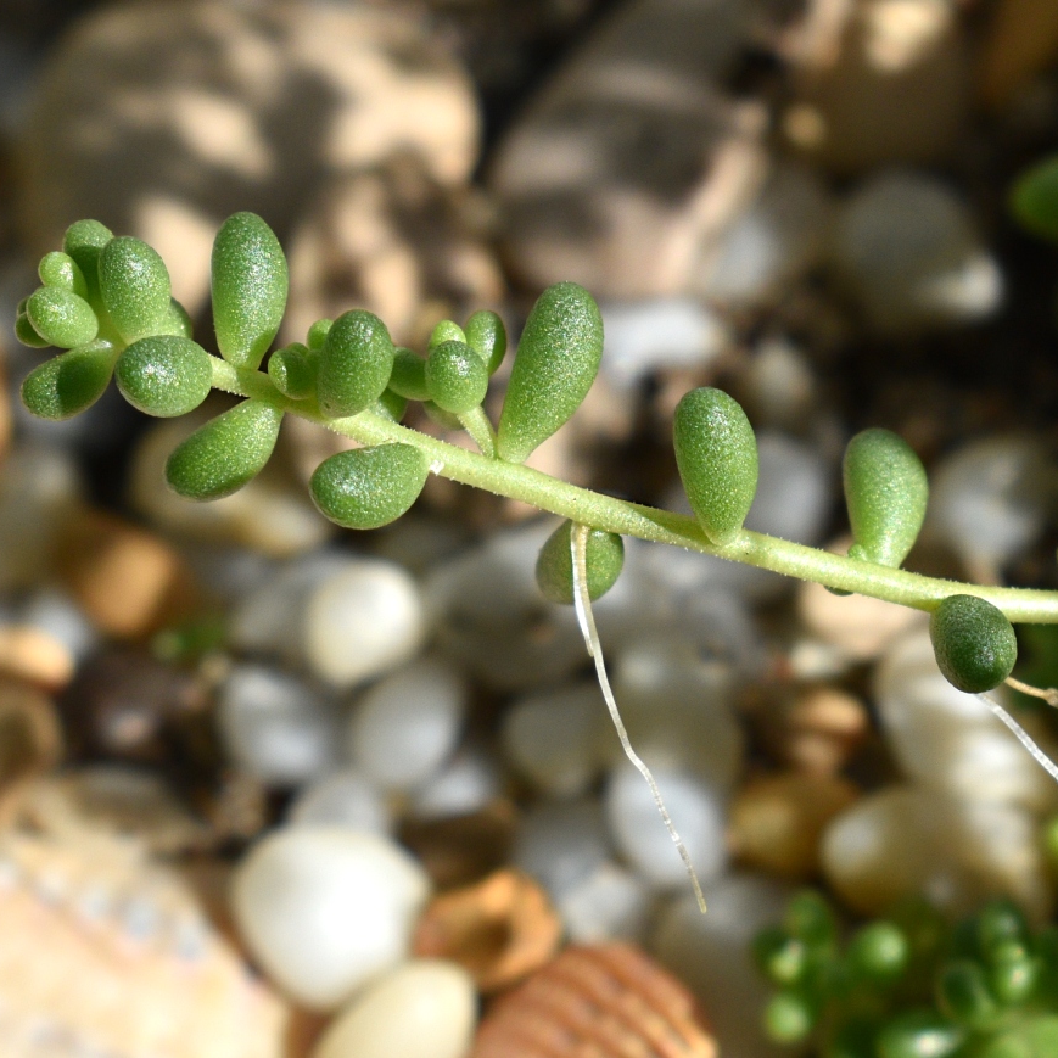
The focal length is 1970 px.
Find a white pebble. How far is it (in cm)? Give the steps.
Pixel: (326, 910)
Opposite edges: (236, 922), (426, 895)
Apparent size = sqrt((426 - 236)^2 + (922 - 895)^2) = 192 px
Real size: about 1.1 cm
Depth = focal length * real size / apparent size = 1970 * 1.1 / 192 = 11.3 cm
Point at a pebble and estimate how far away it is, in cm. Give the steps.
Pixel: (936, 852)
Opposite edges: (823, 843), (1043, 865)
Apparent size = sqrt((1043 - 823)^2 + (865 - 843)^2) = 221 px
Real size: about 1.3 cm
Depth = focal length * real size / apparent size = 1970 * 1.3 / 221 = 11.6 cm
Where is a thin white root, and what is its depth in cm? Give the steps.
Pixel: (609, 694)
Opposite edges: (570, 536), (704, 912)
Apparent size = sqrt((704 - 570)^2 + (912 - 536)^2) = 399 px
Real size: about 1.7 cm
Depth = focal length * real size / apparent size = 1970 * 1.7 / 399 = 8.4 cm
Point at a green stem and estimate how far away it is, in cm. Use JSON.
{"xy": [767, 548], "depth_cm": 8.6}
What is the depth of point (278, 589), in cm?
13.5
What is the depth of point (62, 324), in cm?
8.1
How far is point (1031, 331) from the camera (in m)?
0.136
